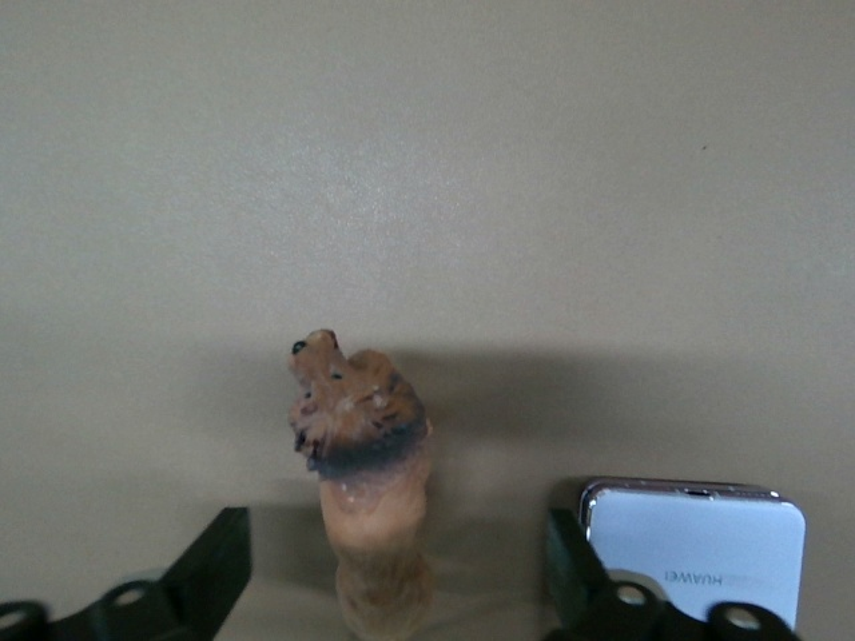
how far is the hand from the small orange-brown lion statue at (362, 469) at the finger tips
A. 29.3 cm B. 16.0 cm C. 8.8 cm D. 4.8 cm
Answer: D. 4.8 cm
